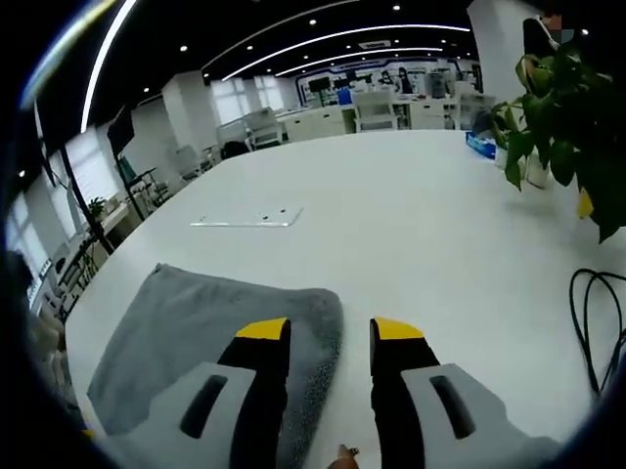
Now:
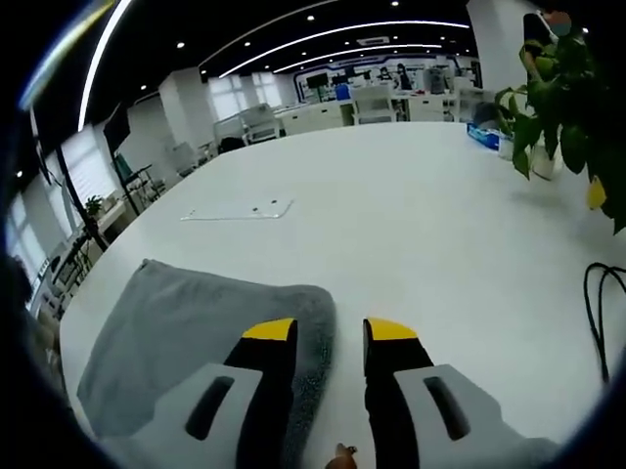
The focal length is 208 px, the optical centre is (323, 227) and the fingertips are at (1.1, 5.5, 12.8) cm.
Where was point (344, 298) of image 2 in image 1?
[350, 301]
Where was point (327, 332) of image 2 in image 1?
[335, 332]
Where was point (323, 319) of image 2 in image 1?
[332, 319]
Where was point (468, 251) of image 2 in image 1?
[462, 258]
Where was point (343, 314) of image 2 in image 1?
[349, 314]
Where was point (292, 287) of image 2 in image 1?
[306, 290]
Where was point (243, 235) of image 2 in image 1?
[254, 242]
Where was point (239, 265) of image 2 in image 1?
[253, 270]
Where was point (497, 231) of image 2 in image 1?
[490, 239]
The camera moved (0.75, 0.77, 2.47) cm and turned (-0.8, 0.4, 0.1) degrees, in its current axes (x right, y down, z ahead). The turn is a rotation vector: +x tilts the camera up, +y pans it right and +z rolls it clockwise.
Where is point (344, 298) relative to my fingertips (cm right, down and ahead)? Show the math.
In image 1: (350, 301)
Lens distortion: small
Corrected for the turn = (350, 301) rotated by (0.8, -0.4, -0.1) degrees = (349, 298)
Parallax in x = 349 − 344 = 5 px, too small to triangulate
Depth by eye ≈ 16.8 cm
Right of the camera ≈ 1.8 cm
Down from the camera ≈ 6.0 cm
From the fingertips = (right, down, depth) − fingertips = (1.8, 6.0, 16.8) − (1.1, 5.5, 12.8) = (0.7, 0.5, 4.0) cm
Would the fingertips close on that exact spot? no
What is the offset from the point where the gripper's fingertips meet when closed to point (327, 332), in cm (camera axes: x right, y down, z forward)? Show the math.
In image 1: (335, 332)
Lens distortion: small
Corrected for the turn = (335, 332) rotated by (0.8, -0.4, -0.1) degrees = (334, 328)
Parallax in x = 334 − 327 = 7 px, too small to triangulate
Depth by eye ≈ 14.0 cm
Right of the camera ≈ 0.2 cm
Down from the camera ≈ 7.8 cm
From the fingertips = (right, down, depth) − fingertips = (0.2, 7.8, 14.0) − (1.1, 5.5, 12.8) = (-0.9, 2.3, 1.2) cm
Would the fingertips close on that exact spot? no
